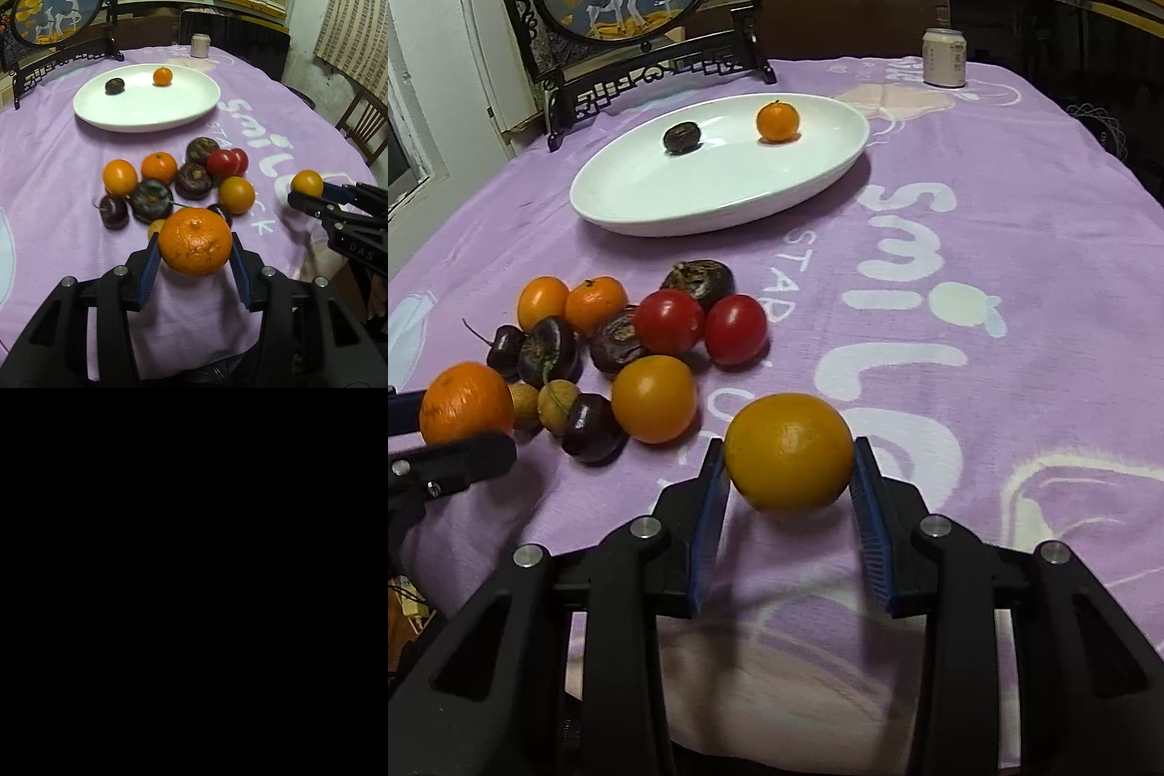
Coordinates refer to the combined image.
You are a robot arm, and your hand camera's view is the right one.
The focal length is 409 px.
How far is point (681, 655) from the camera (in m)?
0.102
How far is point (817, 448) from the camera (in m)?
0.100
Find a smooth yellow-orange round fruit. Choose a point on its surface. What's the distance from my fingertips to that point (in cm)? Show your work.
Where the fingertips would meet: pixel (796, 459), depth ~ 12.9 cm
Smooth yellow-orange round fruit: pixel (790, 451), depth ~ 10.0 cm
Ahead = object depth - fingertip depth = 10.0 - 12.9 = -2.9 cm
Right of the fingertips ~ -0.2 cm
Down from the fingertips ~ -1.0 cm
Straight-line distance = sqrt(ahead**2 + right**2 + down**2) = sqrt((-2.9)**2 + (-0.2)**2 + (-1.0)**2) = 3.1 cm
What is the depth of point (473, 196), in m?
0.459
